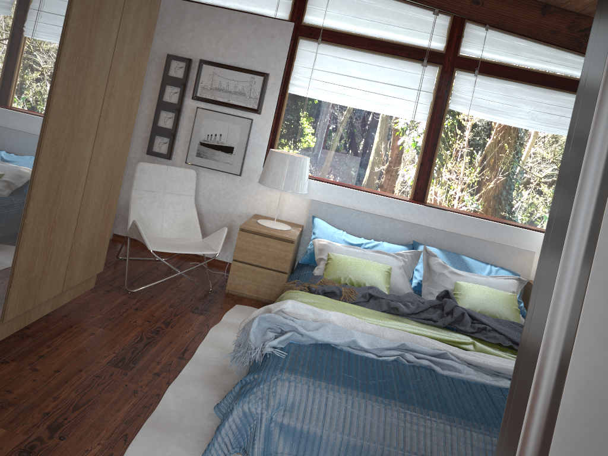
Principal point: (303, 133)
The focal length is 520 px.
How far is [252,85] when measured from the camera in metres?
4.45

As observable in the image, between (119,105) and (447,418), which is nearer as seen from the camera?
(447,418)

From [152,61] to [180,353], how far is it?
2638 mm

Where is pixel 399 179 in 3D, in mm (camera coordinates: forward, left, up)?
(4489, -831, -395)

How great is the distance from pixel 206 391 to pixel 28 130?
142 cm

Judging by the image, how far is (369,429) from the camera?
2.02m

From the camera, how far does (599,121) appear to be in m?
0.40

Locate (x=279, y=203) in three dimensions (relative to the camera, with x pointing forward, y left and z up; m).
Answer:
(4.13, 0.20, -0.55)

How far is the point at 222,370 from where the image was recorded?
2.64 meters

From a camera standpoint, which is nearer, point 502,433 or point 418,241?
point 502,433

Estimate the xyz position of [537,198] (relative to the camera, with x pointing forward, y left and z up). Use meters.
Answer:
(4.38, -1.97, -0.54)

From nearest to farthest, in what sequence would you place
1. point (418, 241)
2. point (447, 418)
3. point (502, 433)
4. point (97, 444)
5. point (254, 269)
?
point (502, 433)
point (97, 444)
point (447, 418)
point (254, 269)
point (418, 241)

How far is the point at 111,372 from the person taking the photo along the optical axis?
8.05 feet

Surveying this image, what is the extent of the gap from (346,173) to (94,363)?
8.45ft

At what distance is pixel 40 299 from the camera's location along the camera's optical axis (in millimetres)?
2479

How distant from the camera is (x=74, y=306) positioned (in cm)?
307

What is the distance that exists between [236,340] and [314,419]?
84cm

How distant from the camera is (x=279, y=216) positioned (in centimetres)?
445

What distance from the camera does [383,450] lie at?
1.97m

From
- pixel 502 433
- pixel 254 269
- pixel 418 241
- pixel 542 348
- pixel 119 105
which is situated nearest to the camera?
pixel 542 348

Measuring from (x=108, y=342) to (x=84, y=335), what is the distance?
0.14 m

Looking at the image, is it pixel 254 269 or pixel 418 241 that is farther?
pixel 418 241

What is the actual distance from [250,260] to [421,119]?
1.87 meters
